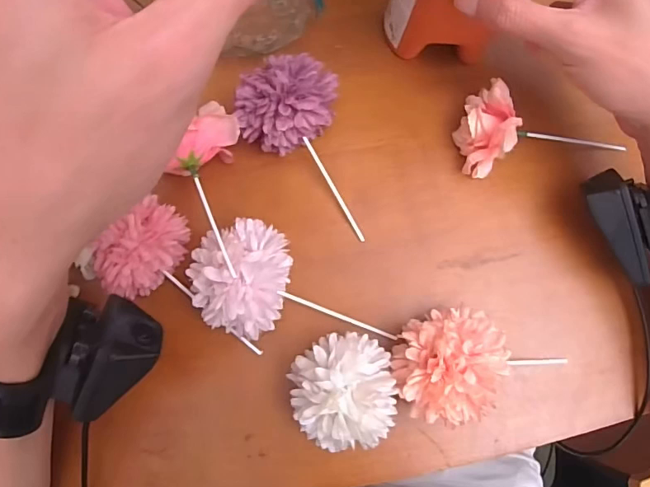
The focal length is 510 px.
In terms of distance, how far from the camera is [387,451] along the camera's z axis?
286mm

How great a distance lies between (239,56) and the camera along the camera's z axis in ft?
1.066

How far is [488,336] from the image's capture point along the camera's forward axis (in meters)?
0.255

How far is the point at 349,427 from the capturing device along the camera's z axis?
0.833ft

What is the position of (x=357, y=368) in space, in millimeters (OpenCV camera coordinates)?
(17, 64, 256)

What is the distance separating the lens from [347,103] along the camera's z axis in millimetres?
329

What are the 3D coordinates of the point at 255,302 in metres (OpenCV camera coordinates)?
(-0.037, 0.031, 0.263)

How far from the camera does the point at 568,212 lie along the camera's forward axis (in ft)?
1.028

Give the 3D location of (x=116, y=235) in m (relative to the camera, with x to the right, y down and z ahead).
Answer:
(-0.119, -0.007, 0.274)

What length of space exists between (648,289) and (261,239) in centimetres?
24.2

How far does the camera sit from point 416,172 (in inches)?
12.53

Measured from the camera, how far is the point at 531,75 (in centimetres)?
31.3

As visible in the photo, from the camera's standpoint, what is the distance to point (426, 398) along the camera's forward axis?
0.252 meters
